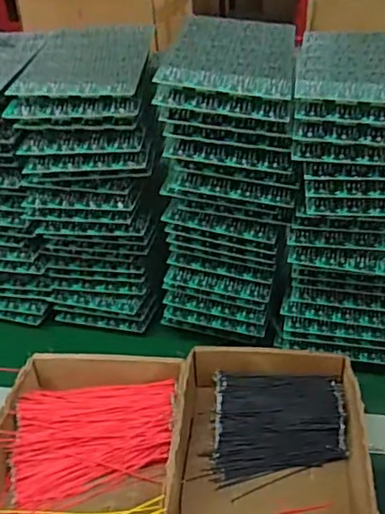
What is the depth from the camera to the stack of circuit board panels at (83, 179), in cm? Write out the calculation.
Edges: (83, 28), (101, 329)
Real size across the line of sight ≈ 31.6 cm
Apparent size = √((101 − 83)² + (329 − 28)²) = 302 px
Focal length ≈ 580 px
Depth = focal length × real size / apparent size = 580 × 31.6 / 302 = 60.7 cm
